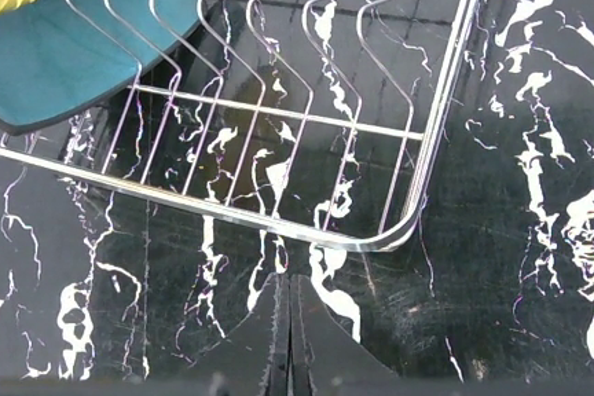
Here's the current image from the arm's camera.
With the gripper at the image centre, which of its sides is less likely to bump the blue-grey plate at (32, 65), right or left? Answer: right
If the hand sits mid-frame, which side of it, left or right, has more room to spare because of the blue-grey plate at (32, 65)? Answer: right
